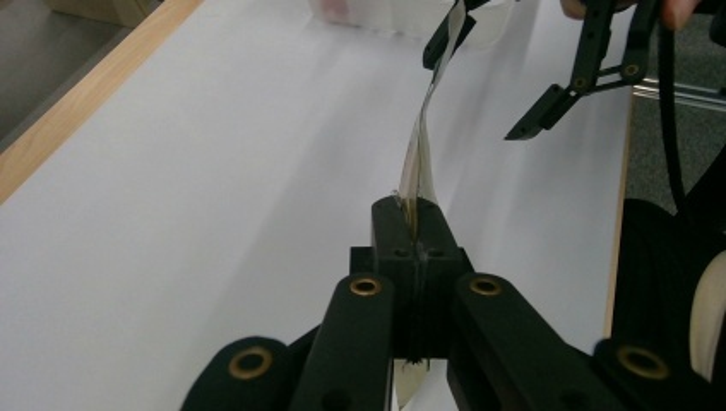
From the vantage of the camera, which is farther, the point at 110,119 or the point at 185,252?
the point at 110,119

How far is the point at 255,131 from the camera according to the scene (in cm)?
35.3

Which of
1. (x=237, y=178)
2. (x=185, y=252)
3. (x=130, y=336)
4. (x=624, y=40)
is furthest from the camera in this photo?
(x=624, y=40)

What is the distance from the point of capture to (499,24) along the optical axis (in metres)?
0.354

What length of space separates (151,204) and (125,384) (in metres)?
0.144

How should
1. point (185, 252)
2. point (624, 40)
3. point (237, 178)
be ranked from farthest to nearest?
point (624, 40)
point (237, 178)
point (185, 252)

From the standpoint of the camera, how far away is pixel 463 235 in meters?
0.279

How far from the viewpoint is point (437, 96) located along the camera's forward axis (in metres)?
0.351

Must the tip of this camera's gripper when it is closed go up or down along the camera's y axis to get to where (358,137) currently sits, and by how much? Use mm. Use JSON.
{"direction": "up", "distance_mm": 69}

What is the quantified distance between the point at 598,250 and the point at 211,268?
0.940 ft

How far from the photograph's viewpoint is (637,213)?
1.250 ft

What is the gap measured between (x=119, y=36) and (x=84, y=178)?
5.104ft

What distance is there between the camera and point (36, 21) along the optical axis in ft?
5.376

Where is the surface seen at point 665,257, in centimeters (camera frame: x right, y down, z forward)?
(26.9, 4.6, 32.9)

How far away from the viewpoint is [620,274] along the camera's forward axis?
0.319 meters

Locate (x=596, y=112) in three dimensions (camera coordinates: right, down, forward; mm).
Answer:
(205, -82, 324)

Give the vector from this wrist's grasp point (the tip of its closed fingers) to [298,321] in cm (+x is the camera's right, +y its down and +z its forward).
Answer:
(-5.5, 7.3, 14.7)

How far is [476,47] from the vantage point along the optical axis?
379 mm

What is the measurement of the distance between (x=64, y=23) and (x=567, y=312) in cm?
217.6

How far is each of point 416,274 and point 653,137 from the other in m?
1.215

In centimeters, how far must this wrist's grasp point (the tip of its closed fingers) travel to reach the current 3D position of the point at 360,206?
18.8

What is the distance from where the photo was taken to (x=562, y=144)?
1.020 feet

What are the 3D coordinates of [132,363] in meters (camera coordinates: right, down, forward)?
(-0.161, 0.110, 0.257)

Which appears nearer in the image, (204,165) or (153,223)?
(153,223)

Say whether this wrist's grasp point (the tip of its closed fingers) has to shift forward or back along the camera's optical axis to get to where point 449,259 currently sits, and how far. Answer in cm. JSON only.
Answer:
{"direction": "back", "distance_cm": 3.2}

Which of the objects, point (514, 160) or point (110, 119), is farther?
point (110, 119)

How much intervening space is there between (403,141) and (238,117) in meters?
0.164
